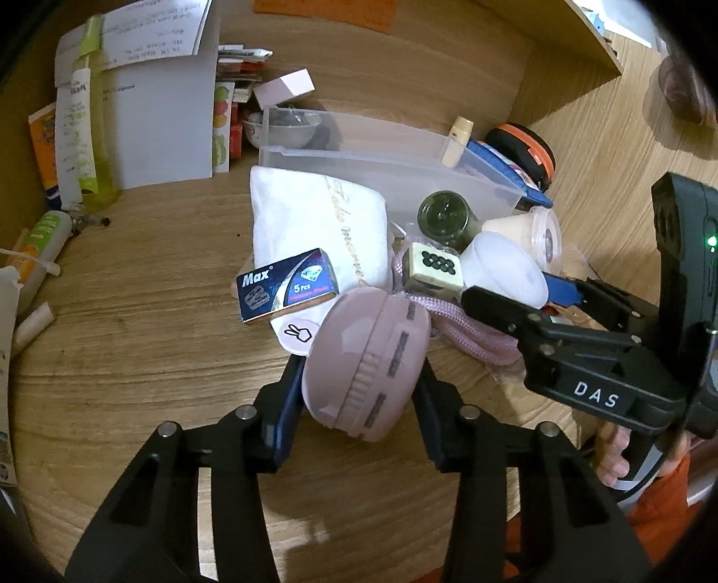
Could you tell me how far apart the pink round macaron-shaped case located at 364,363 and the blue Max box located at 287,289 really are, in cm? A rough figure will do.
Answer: 6 centimetres
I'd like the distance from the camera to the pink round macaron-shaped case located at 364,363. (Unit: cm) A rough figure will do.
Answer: 9 centimetres
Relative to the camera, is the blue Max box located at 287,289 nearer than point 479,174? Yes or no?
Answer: yes
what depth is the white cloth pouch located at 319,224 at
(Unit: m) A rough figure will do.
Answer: 0.15 metres
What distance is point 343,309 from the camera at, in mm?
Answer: 97 millimetres
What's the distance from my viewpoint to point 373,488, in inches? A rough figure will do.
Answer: 4 inches
